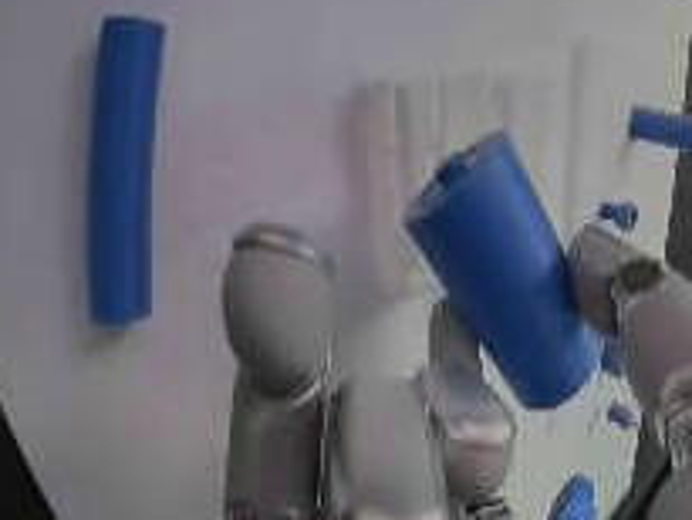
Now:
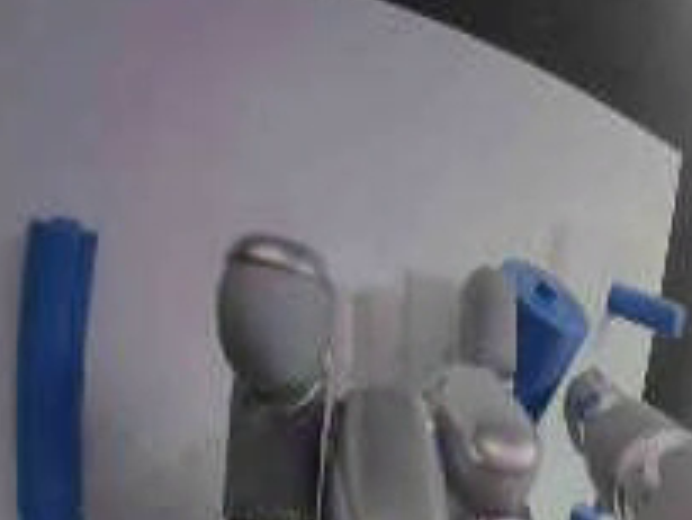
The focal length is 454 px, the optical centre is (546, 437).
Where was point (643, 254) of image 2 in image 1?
[663, 77]
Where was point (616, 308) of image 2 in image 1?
[638, 132]
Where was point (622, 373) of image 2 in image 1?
[649, 201]
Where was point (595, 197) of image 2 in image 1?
[614, 21]
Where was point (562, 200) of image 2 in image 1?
[582, 22]
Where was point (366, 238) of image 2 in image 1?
[403, 46]
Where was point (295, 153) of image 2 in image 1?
out of view
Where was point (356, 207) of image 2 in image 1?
[393, 18]
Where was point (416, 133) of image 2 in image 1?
out of view
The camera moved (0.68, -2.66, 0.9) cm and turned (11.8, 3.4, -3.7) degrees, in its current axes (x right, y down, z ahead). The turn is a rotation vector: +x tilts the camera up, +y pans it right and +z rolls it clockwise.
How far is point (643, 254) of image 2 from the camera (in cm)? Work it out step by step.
Match in image 1: (663, 77)
Lens distortion: too large to triangulate
Depth by eye ≈ 28.0 cm
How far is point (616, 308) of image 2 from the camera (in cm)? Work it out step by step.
Match in image 1: (638, 132)
Lens distortion: too large to triangulate
Depth by eye ≈ 24.8 cm
